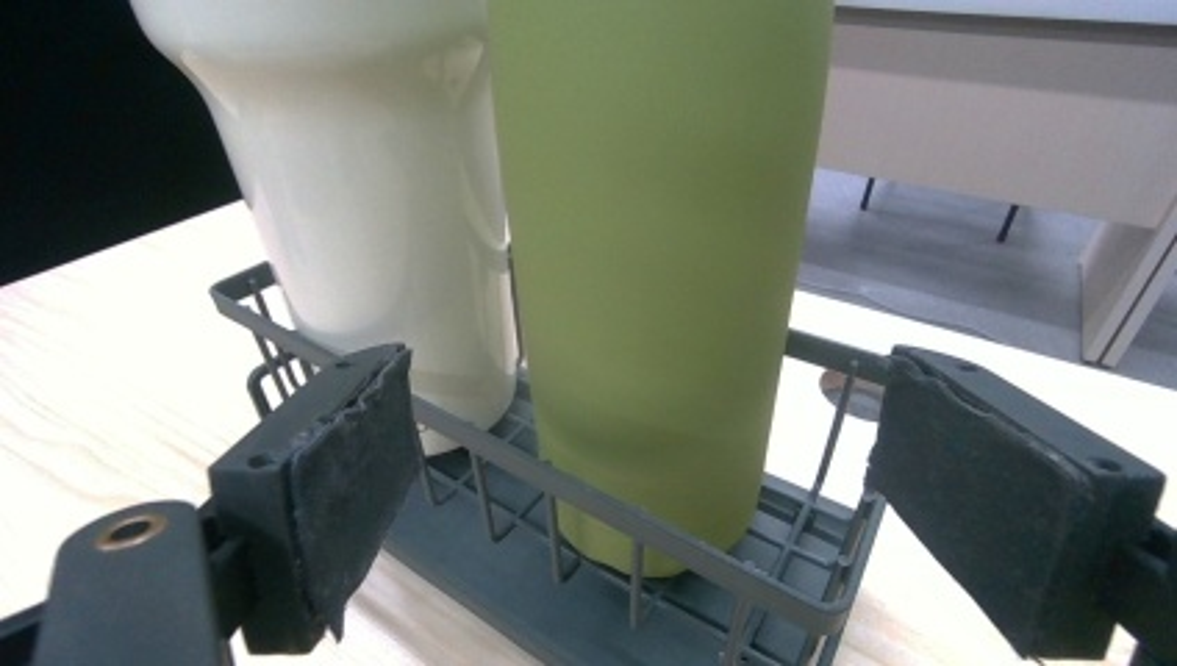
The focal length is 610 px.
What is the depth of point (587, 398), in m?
0.146
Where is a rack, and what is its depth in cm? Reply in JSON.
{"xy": [703, 609], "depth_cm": 20.1}
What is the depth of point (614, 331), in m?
0.132
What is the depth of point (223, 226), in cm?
50.1
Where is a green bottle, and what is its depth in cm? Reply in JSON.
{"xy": [659, 92], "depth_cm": 10.2}
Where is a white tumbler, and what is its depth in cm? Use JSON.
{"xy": [340, 81], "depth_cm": 15.0}
